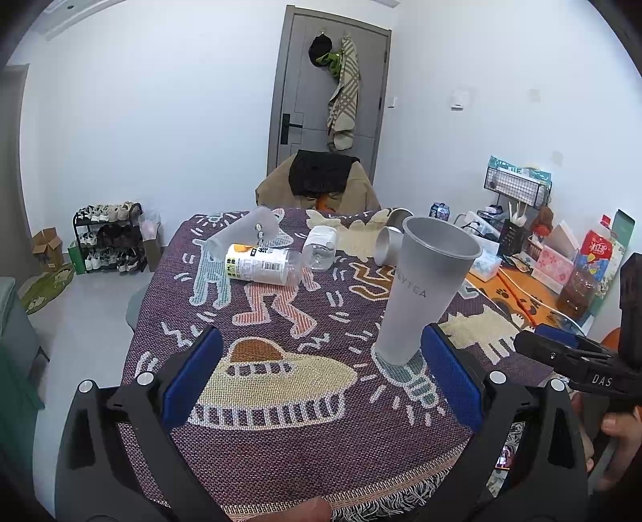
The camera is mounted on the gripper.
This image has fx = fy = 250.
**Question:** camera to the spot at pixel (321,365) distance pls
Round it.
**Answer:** 29 centimetres

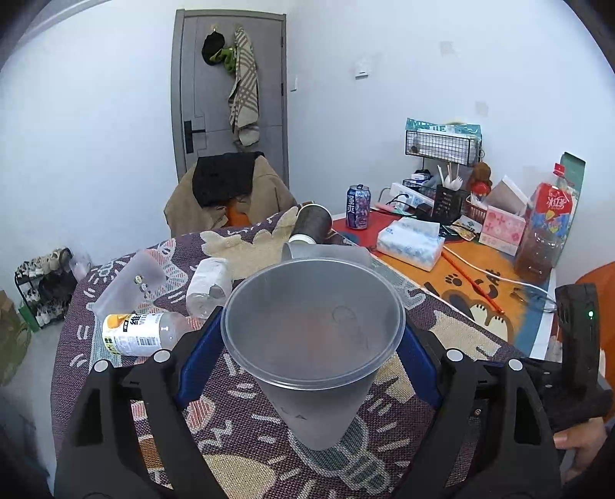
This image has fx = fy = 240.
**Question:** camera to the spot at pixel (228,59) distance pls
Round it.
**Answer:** 119 centimetres

